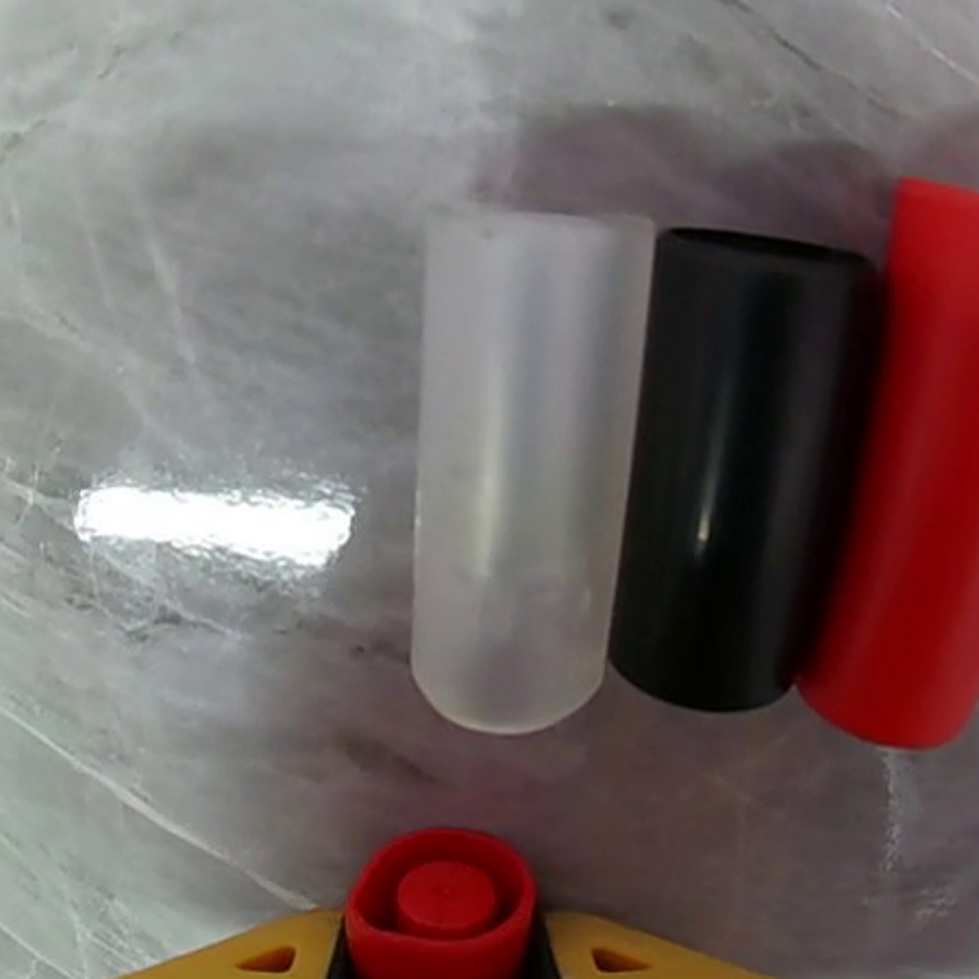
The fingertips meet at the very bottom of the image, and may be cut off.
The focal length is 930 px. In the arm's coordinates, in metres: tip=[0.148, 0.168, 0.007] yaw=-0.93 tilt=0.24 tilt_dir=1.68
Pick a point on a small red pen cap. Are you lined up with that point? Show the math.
Small red pen cap: at (440, 962)
Spot straight below the gripper: (460, 941)
Error right in the image ≈ 0.000 m
Error up in the image ≈ 0.010 m, ignoring height (the point only appears below the landing spot because of the viewpoint)
Image right, in the arm's axes = (cos(yaw), sin(yaw)) = (cos(-0.93), sin(-0.93)) = (0.598, -0.802)
Image up, in the arm's axes = (-sin(yaw), cos(yaw)) = (0.802, 0.598)
Move = error right × image right + error up × image up = 0.000 × (0.598, -0.802) + 0.010 × (0.802, 0.598) = (0.008, 0.006) m
New position = tip + move = (0.148, 0.168) + (0.008, 0.006) = (0.156, 0.174) m
Length of the move = √(0.008² + 0.006²) = 0.010 m
Lined up (within 0.02 m)? 0.010 < 0.02, so yes
